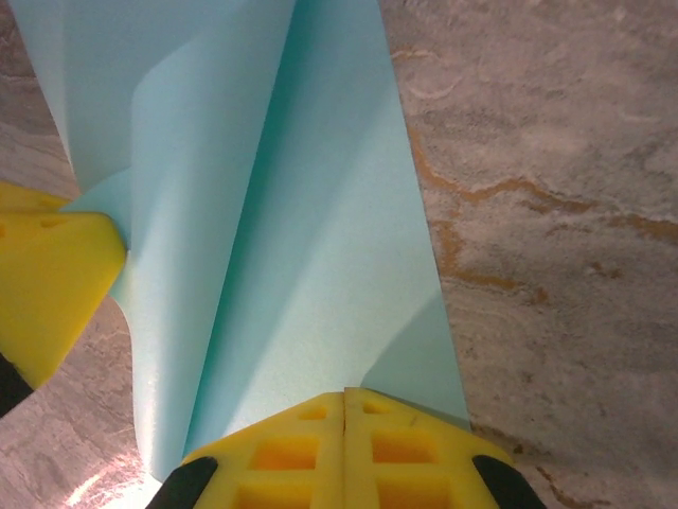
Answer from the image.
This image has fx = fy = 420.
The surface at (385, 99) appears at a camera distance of 7 centimetres.
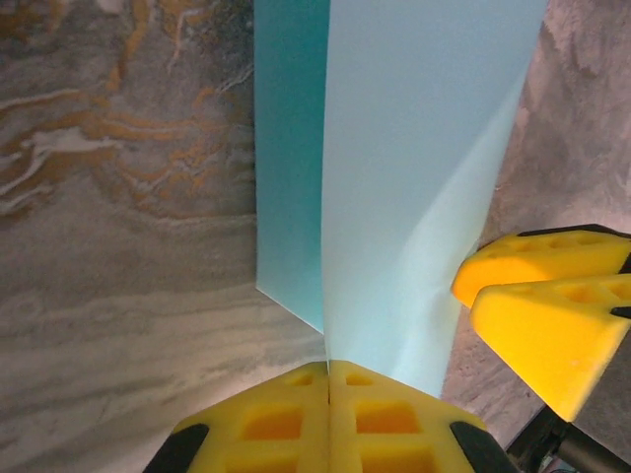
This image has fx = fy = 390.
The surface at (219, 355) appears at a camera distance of 9 centimetres.
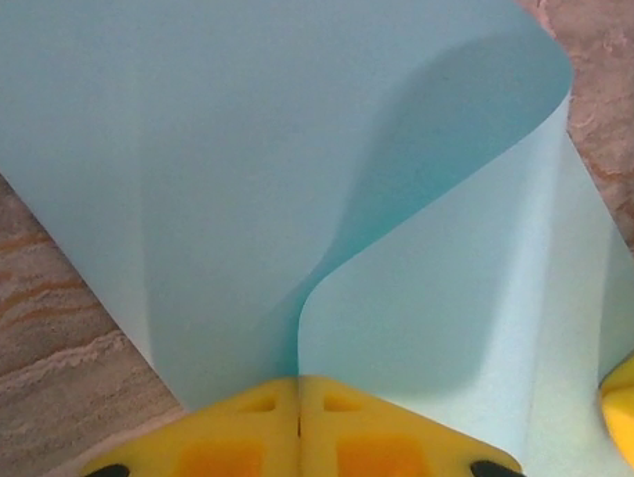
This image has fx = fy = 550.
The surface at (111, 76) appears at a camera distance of 8 centimetres.
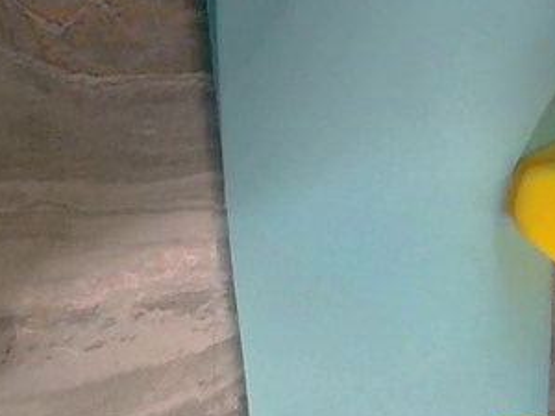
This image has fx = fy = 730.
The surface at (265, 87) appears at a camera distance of 12 centimetres.
